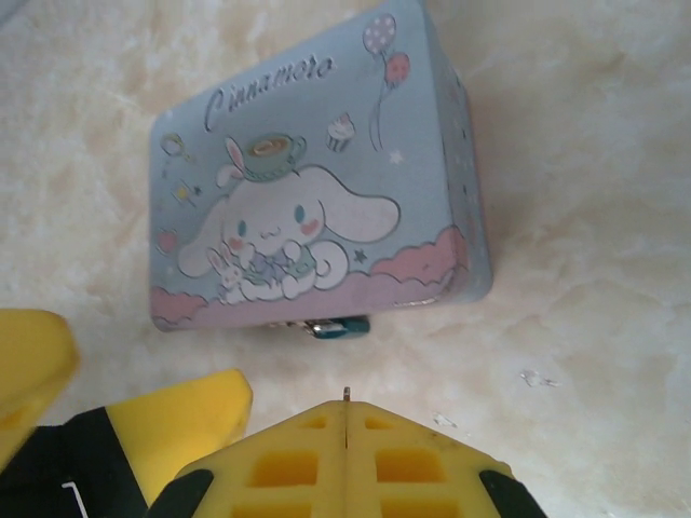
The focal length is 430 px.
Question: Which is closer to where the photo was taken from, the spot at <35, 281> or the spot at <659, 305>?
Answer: spot at <659, 305>

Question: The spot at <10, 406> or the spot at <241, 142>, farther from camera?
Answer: spot at <241, 142>

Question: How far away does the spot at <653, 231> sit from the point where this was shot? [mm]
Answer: 184

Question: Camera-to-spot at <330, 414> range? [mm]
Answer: 83

